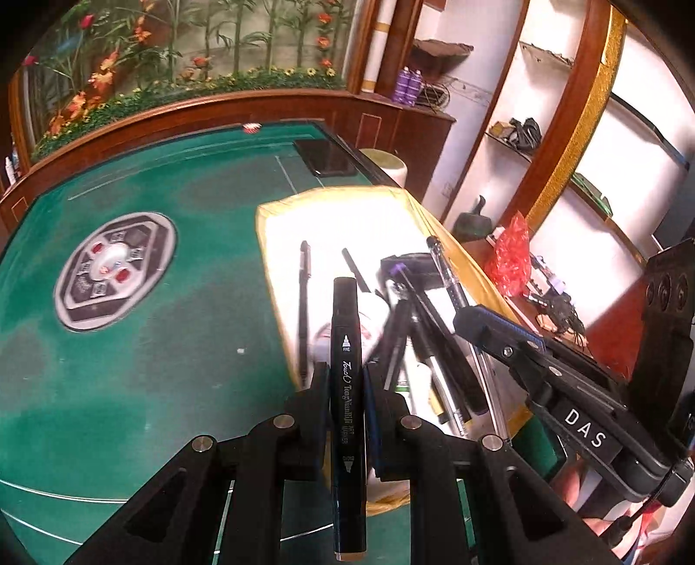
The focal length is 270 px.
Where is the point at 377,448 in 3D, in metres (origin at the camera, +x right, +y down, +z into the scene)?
(0.010, 0.045, 0.072)

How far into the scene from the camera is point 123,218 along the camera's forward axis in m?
0.279

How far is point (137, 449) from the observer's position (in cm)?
13.6

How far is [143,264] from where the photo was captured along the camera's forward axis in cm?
23.8

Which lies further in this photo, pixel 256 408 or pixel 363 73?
pixel 363 73

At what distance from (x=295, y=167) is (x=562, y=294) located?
1132mm

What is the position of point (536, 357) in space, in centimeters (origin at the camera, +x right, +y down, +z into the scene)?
(8.3, 2.5, 9.1)

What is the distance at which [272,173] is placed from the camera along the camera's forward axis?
0.386 m

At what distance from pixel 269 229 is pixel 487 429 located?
28.2cm

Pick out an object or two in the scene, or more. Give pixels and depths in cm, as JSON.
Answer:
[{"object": "black marker", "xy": [345, 347], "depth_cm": 12.3}, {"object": "yellow tray", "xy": [269, 243], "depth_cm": 27.1}]

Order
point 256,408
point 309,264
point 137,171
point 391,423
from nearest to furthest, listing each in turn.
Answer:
point 391,423 < point 256,408 < point 309,264 < point 137,171

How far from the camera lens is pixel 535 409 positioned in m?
0.077

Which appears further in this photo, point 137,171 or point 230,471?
point 137,171

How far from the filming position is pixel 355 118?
1.172 m

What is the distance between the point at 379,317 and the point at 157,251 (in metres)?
0.260

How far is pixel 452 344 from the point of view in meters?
0.196

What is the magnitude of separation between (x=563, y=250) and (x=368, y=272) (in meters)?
1.128

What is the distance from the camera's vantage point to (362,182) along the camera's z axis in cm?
40.2
